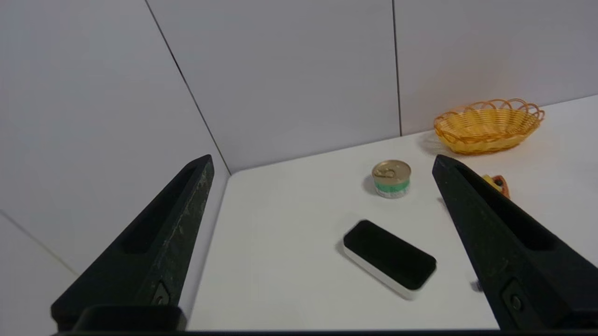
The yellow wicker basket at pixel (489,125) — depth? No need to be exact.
~0.56m
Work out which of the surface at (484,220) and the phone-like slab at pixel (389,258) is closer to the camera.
The surface at (484,220)
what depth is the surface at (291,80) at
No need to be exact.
~0.58m
